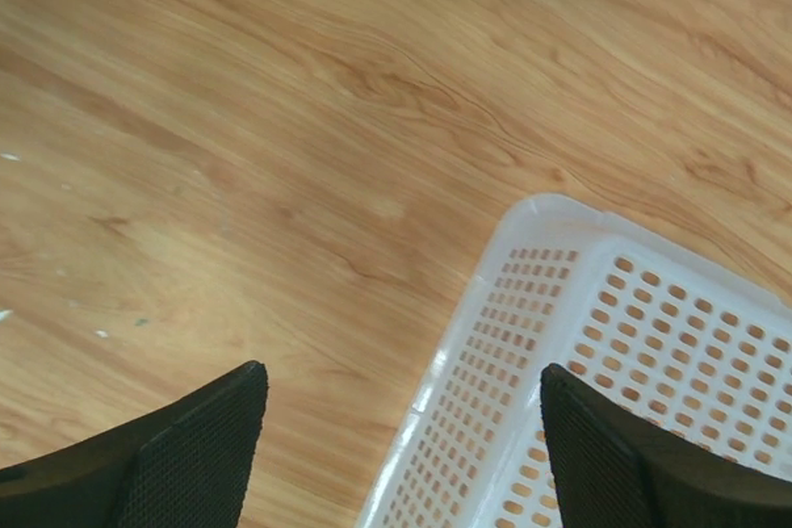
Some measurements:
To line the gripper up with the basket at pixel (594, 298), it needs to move 90 mm to the right.
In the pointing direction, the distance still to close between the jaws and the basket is 102 mm.
